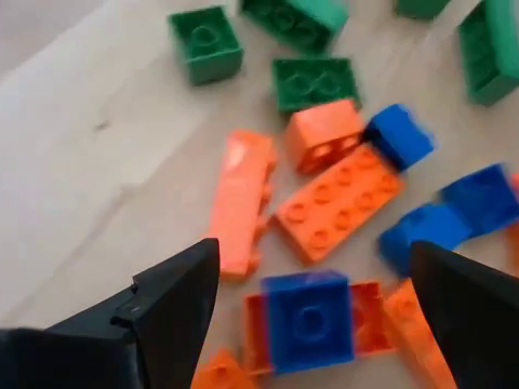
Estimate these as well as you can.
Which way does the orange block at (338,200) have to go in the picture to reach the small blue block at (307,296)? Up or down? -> down
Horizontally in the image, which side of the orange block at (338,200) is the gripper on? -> left
